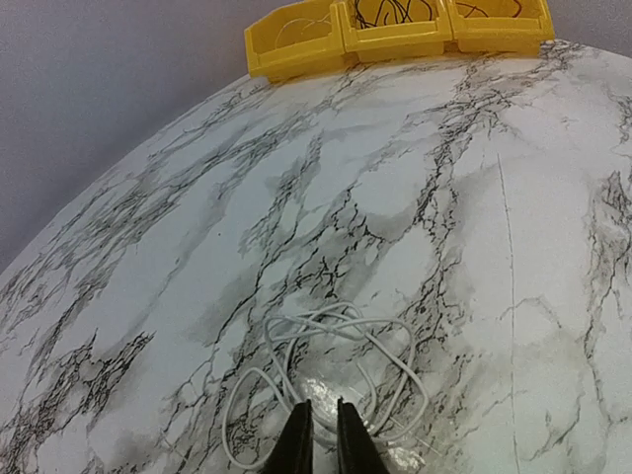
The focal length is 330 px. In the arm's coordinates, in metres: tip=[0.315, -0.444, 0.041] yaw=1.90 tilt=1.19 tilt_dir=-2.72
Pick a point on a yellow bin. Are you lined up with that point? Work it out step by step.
Yellow bin: pixel (486, 25)
Where the gripper would land, going straight down: (344, 432)
Gap right in the picture ≈ 0.188 m
Gap up in the picture ≈ 0.333 m
Picture right, in the arm's axes = (cos(yaw), sin(yaw)) = (cos(1.90), sin(1.90)) = (-0.323, 0.946)
Picture up, in the arm's axes = (-sin(yaw), cos(yaw)) = (-0.946, -0.323)
Move = gap right * picture right + gap up * picture up = 0.188 * (-0.323, 0.946) + 0.333 * (-0.946, -0.323) = (-0.376, 0.070) m
New position = tip + move = (0.315, -0.444) + (-0.376, 0.070) = (-0.061, -0.374) m
Distance to move = sqrt((-0.376)^2 + 0.070^2) = 0.382 m
Lined up (within 0.02 m)? 0.382 >= 0.02, so no
